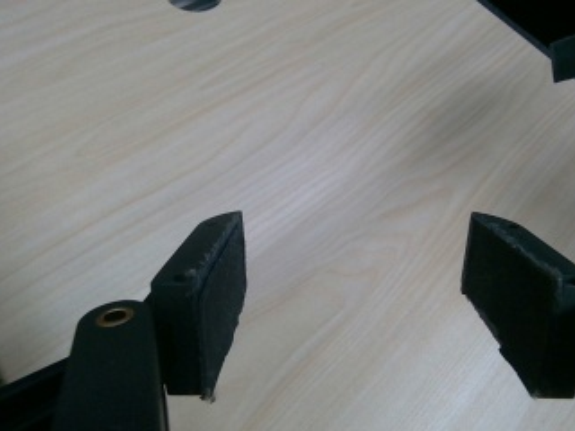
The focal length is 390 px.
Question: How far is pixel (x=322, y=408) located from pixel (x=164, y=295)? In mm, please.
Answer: 179 millimeters

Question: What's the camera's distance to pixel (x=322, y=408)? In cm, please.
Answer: 21.7 centimeters

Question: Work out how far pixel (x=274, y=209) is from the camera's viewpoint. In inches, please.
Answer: 10.5 inches

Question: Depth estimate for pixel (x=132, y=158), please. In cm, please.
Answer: 27.3 centimeters

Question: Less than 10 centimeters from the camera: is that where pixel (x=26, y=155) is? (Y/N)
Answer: N

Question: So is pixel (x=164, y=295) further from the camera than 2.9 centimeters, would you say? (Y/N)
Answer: Y

